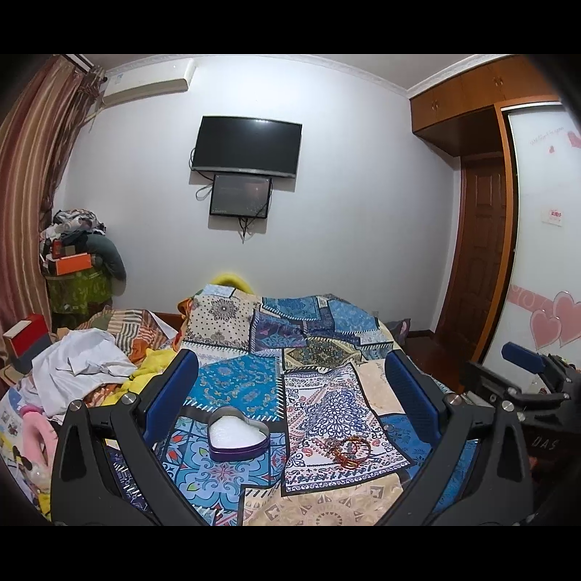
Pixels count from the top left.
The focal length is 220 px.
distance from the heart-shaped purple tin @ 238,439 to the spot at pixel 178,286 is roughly 4.9 ft
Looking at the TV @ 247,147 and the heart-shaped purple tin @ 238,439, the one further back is the TV.
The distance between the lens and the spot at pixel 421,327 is 7.0 ft.
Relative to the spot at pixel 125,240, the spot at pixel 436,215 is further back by 1.4 ft.
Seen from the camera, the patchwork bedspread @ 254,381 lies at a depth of 1.5 ft.
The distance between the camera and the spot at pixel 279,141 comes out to 4.4 ft.
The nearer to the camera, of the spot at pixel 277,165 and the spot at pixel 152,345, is the spot at pixel 152,345.
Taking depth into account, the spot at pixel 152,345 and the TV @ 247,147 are 4.4 ft apart.
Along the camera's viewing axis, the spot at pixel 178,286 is 5.1 ft out.
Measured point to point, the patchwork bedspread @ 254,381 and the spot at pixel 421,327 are 7.4 ft apart.
